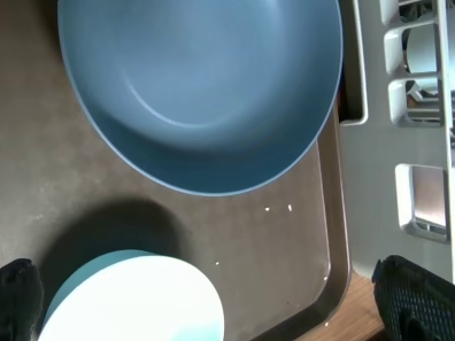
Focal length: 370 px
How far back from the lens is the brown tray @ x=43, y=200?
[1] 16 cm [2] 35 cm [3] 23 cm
3
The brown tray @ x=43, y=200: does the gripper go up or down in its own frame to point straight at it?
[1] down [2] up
1
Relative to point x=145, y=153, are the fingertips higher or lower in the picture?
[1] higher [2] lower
2
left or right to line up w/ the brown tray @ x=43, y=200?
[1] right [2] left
2
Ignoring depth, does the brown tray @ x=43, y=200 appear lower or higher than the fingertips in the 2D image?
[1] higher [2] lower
1
